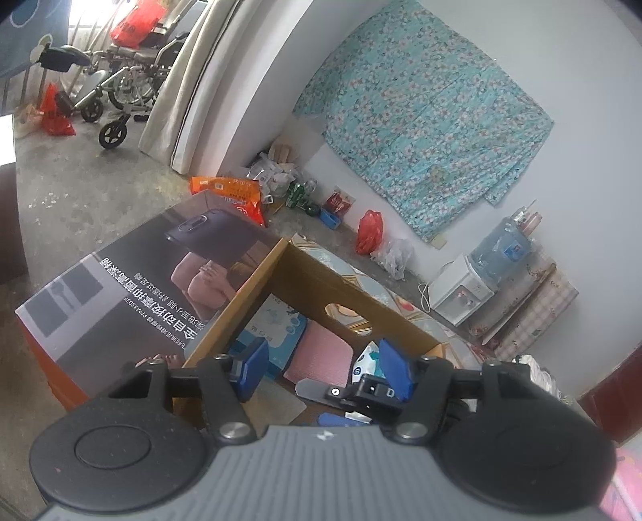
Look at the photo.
closer to viewer the point at (176, 230) vs the point at (565, 368): The point at (176, 230)
the point at (256, 160) distance to camera: 1.7 meters
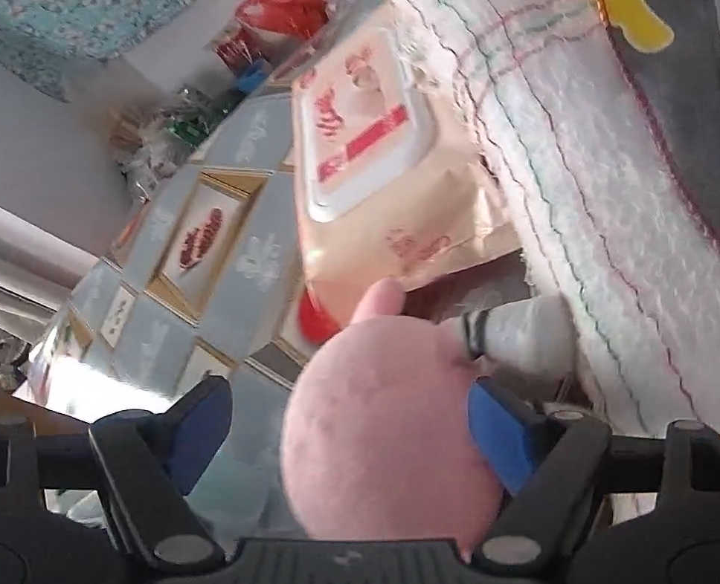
closer to viewer the point at (507, 85) vs the point at (581, 471): The point at (581, 471)
the point at (288, 287) distance to camera: 0.4 meters
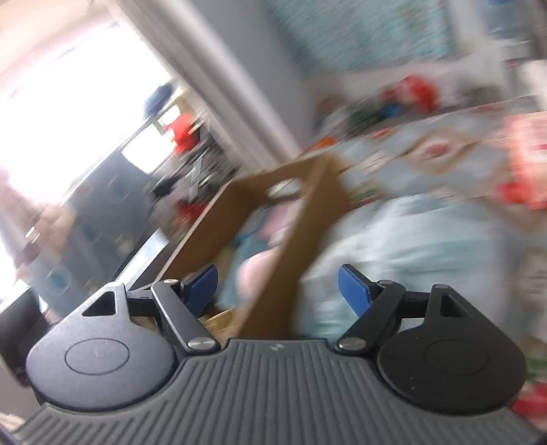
closer to viewer the point at (177, 51) vs the point at (211, 211): The point at (211, 211)
the point at (424, 98) distance to camera: 1.4 meters
